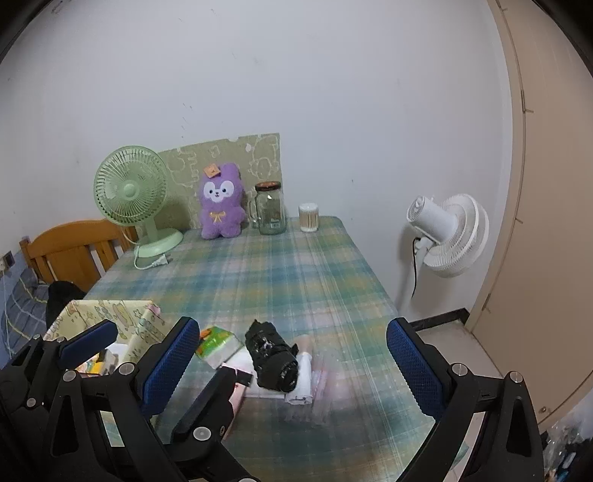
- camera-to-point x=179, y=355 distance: 0.085 metres.
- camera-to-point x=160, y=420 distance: 0.186 metres.
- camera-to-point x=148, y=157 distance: 0.475 metres.
